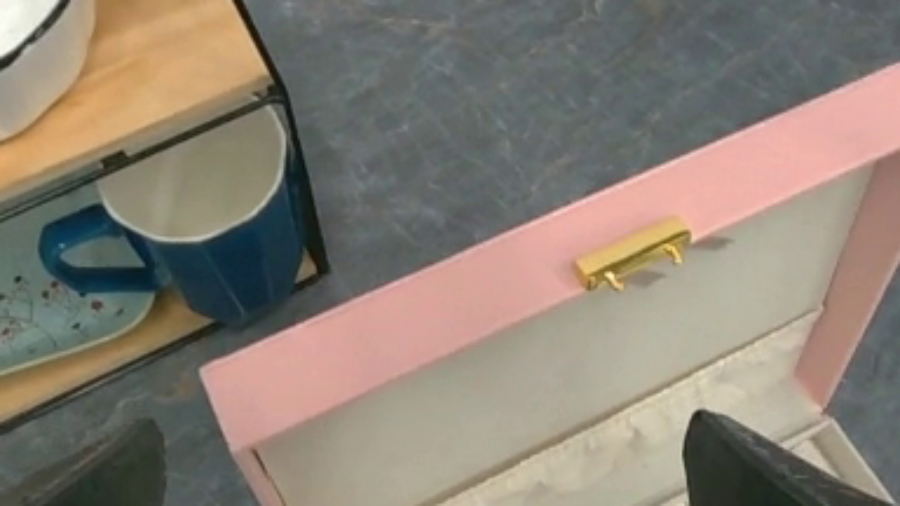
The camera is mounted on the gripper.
**Question:** Does the blue mug at (207, 242) sit sideways between the gold clasp at (617, 261) and the image's right edge?
**Answer:** no

**Question:** Does a push to the right in the image carry the blue mug at (207, 242) toward or away from the gold clasp at (617, 261)?
**Answer:** toward

